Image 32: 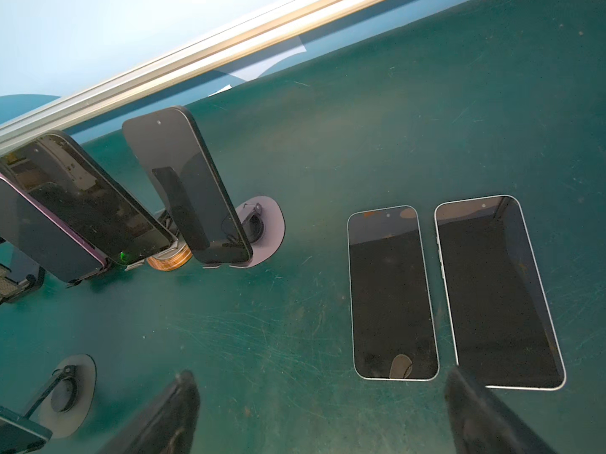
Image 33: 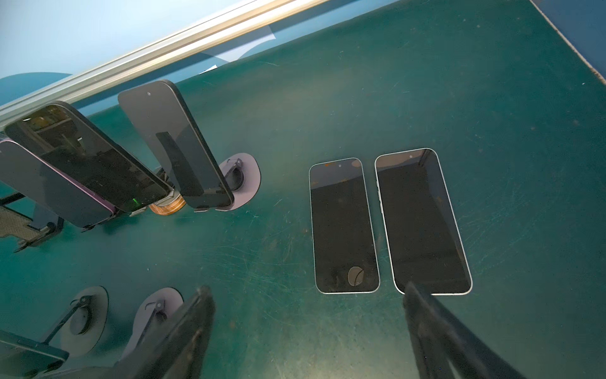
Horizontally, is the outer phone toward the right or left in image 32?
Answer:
right
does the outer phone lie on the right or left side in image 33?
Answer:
right
